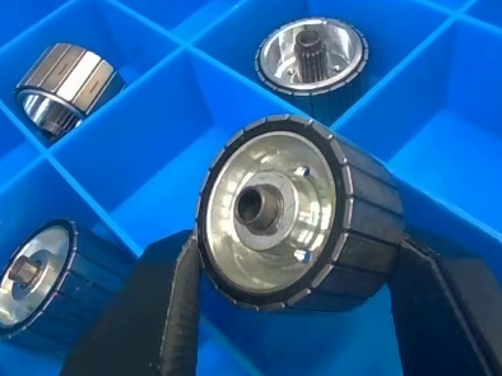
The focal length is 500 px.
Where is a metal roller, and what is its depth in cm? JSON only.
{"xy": [298, 222], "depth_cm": 9.1}
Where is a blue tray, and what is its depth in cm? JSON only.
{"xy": [497, 5], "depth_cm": 14.8}
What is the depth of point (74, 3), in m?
0.174
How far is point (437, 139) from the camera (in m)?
0.152
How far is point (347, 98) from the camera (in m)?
0.151
